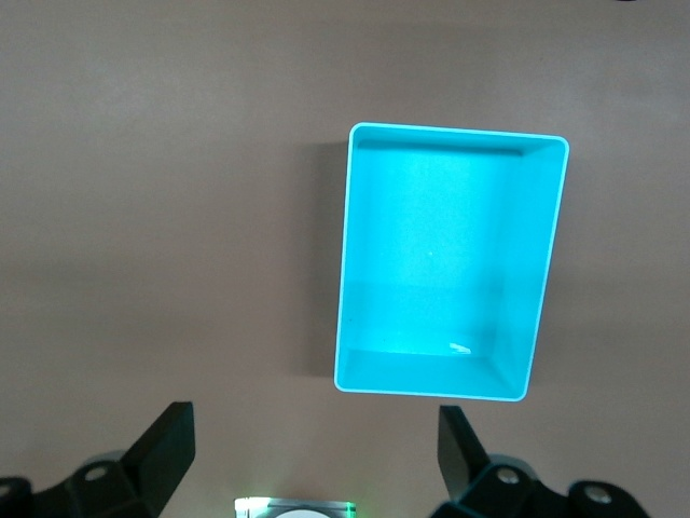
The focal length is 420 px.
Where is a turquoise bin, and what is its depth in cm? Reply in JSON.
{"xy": [451, 209], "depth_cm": 56.1}
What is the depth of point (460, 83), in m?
0.524
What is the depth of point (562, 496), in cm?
10.4
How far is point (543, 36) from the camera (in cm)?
51.0
